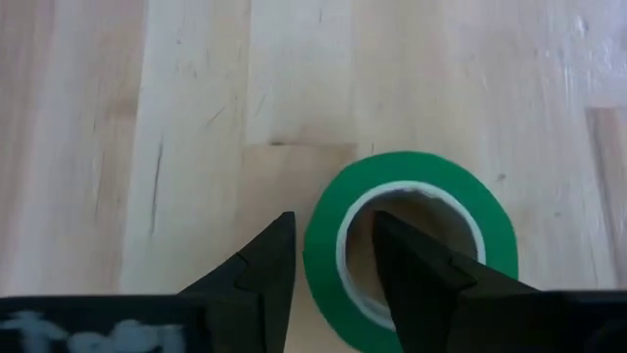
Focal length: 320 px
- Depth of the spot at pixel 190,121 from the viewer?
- About 116mm
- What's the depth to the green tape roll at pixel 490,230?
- About 88mm
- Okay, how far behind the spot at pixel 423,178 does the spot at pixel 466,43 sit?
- About 23mm
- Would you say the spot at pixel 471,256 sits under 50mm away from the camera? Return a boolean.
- False
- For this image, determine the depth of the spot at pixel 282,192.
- About 111mm
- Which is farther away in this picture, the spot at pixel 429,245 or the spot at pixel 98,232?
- The spot at pixel 98,232
